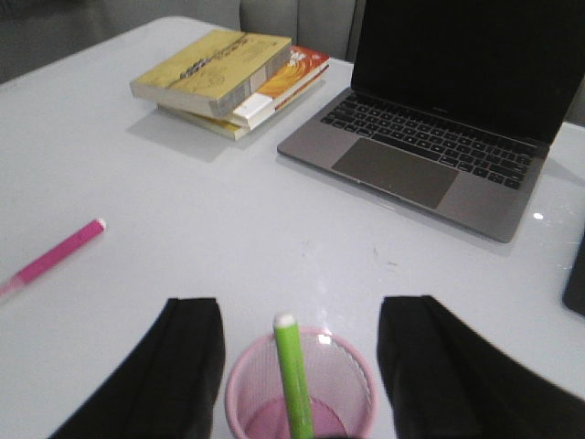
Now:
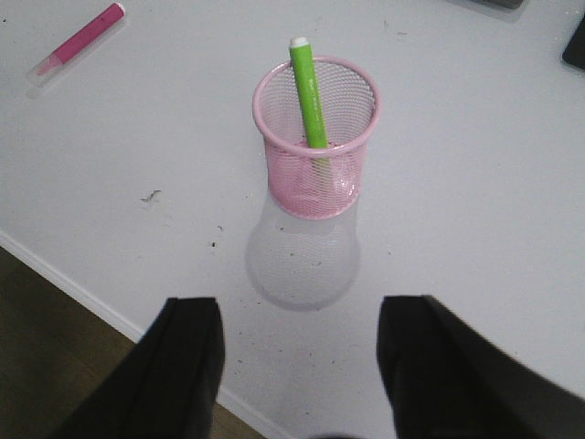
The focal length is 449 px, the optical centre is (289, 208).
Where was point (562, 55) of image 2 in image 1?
[562, 297]
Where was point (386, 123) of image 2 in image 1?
hidden
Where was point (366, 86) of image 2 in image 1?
[360, 370]
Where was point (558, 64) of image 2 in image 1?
[558, 308]
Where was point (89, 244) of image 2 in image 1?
out of view
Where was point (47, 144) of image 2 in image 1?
out of view
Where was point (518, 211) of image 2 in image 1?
out of view
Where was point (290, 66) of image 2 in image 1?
[273, 339]
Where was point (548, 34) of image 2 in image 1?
[544, 272]
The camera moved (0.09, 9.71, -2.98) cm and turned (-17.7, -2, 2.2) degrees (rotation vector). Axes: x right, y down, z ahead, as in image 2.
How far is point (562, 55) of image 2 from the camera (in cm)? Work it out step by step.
Match in image 1: (562, 297)
Lens distortion: small
With the camera's turn undone = (562, 297) rotated by (17.7, 2, -2.2) degrees = (582, 146)
Disparity in y = 146 - 55 = 91 px
Pixels from centre = 146 - 208 = -62 px
Depth = (focal length * move down - pixels from centre * move ahead) / disparity = (449 * 9.71 - (-62) * (-2.98)) / 91 = (4359.79 - 184.76) / 91 = 4175.03 / 91 = 45.9 cm
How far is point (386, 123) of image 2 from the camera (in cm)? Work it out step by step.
Match in image 1: hidden, so can't triangulate
Depth ~ 42.9 cm
